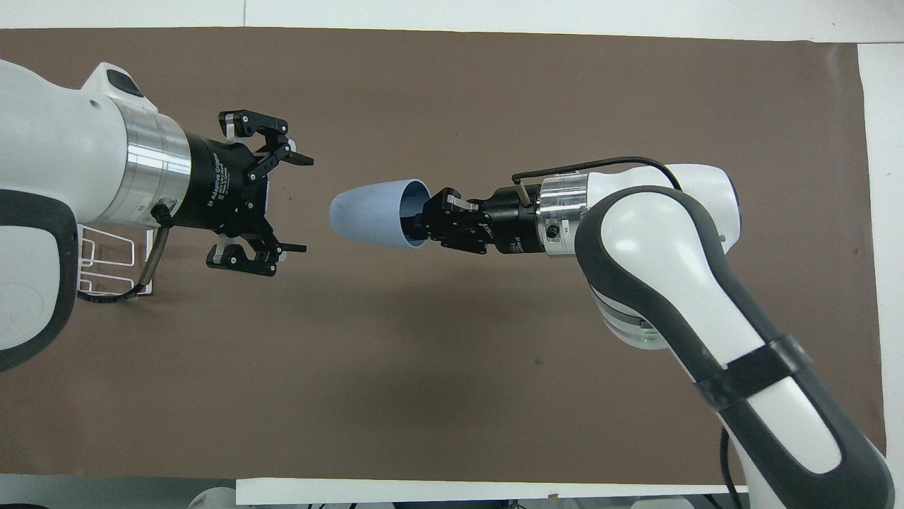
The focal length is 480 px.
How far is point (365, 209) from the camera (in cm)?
53.7
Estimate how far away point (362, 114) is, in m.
0.878
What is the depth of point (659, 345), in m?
0.447
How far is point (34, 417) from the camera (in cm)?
81.8
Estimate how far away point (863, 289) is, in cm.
84.7
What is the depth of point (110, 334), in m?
0.839
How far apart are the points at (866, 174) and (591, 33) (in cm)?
55.5
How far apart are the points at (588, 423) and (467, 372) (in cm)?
22.4
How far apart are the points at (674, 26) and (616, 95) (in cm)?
17.2
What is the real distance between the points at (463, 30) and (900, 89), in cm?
80.8
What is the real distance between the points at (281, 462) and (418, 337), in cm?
31.2
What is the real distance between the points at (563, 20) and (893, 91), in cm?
61.8
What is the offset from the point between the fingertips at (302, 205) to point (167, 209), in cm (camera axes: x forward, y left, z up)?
-17.9, 3.9, -2.1
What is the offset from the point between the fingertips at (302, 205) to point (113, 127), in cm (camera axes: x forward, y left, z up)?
-22.0, 4.8, 2.5
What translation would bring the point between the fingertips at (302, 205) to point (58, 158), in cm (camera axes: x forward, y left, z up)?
-24.6, 6.0, 0.1
